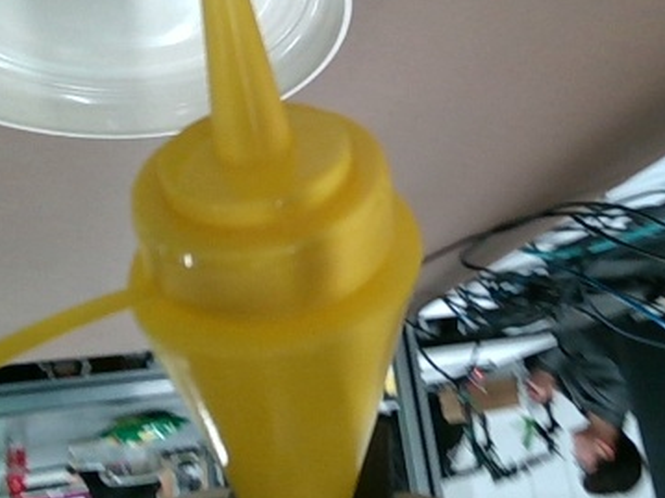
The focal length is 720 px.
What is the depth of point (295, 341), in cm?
9.3
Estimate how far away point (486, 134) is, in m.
0.52
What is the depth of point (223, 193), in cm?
9.0
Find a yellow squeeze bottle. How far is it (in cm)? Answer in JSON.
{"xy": [280, 247], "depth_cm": 8.9}
